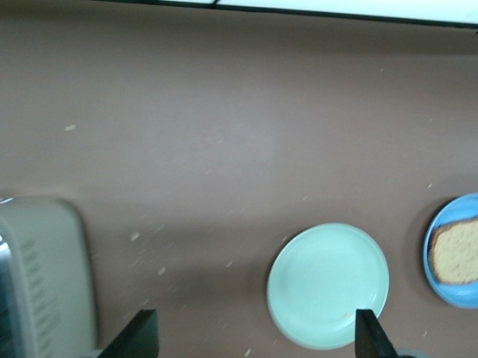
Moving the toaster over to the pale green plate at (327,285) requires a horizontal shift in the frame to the right.
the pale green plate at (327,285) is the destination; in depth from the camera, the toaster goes farther
